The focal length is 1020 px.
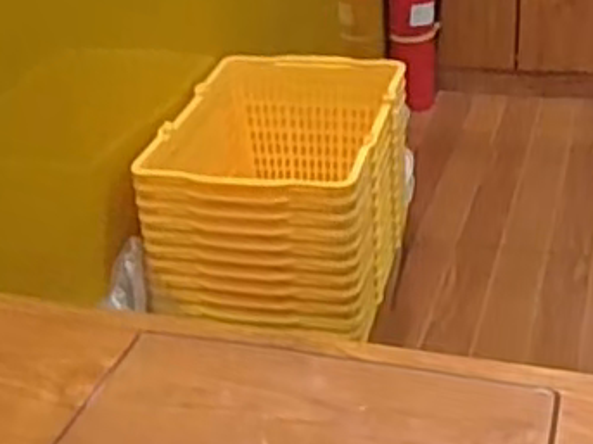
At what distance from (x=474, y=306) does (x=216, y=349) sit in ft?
4.414

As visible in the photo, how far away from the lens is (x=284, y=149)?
1.717 metres

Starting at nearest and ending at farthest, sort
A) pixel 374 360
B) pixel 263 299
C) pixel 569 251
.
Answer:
pixel 374 360 → pixel 263 299 → pixel 569 251

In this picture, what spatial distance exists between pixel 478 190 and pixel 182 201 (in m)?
1.207

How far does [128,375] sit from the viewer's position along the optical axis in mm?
726

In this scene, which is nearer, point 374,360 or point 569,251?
point 374,360

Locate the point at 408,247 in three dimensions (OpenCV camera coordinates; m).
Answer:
(0.243, 0.056, 2.209)

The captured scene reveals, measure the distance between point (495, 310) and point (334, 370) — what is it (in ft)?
4.417

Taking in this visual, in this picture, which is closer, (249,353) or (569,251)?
(249,353)

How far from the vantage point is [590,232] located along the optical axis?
7.342 feet

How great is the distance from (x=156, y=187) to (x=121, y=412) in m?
0.690

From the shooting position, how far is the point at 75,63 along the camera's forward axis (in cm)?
213.8

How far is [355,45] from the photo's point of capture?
2.692 metres

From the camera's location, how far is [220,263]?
4.566 feet

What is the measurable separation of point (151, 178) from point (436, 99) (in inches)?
62.73

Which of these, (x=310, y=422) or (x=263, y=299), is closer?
(x=310, y=422)

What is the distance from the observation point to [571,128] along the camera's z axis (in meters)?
2.674

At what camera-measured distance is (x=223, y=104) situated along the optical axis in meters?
1.674

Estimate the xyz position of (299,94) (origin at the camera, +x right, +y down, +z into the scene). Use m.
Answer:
(0.005, -0.209, 1.662)

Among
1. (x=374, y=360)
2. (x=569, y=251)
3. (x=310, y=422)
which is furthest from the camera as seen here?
(x=569, y=251)

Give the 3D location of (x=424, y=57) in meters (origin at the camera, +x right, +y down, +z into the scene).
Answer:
(0.350, -0.450, 2.789)

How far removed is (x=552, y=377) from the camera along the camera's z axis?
0.718 m

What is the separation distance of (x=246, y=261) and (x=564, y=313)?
0.869 metres
